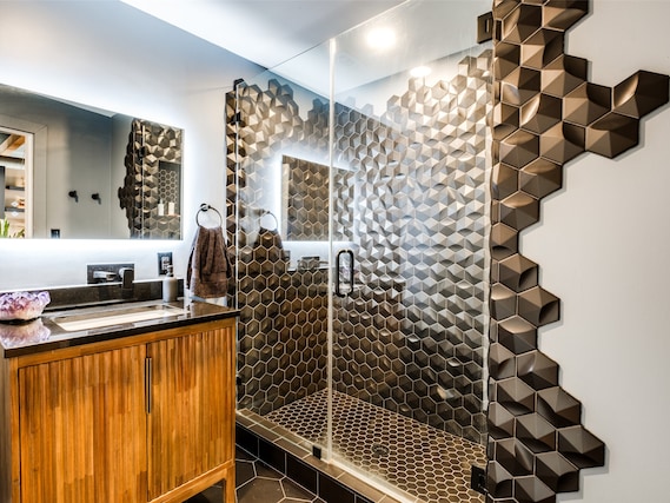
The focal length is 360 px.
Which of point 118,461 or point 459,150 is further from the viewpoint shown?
point 459,150

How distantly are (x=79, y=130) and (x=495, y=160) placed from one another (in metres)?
1.93

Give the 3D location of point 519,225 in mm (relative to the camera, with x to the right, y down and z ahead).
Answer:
(602, -85, 1210)

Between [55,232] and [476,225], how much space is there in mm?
2180

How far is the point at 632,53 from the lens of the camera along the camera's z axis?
104cm

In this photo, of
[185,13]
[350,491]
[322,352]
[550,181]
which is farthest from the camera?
[322,352]

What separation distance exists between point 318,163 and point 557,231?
160 cm

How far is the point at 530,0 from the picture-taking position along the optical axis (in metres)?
1.17

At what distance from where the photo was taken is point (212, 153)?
2.37m

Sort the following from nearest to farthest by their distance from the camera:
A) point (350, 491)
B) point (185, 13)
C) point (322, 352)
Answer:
point (350, 491)
point (185, 13)
point (322, 352)

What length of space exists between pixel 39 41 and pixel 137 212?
2.88ft

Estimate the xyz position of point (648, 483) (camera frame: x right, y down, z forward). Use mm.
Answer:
(878, 652, 1056)

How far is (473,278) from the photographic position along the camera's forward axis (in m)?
2.12

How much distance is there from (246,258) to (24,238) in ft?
3.90

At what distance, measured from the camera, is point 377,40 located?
2072 mm

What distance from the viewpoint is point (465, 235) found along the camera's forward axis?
83.8 inches

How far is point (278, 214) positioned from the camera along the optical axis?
8.24 feet

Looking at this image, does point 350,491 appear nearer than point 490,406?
No

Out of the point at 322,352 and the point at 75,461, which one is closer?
the point at 75,461

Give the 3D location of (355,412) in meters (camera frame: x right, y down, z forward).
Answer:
(0.13, 1.07, 2.41)

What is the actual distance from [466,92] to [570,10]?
0.99m

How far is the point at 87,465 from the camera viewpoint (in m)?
1.24

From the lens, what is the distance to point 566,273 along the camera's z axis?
115cm
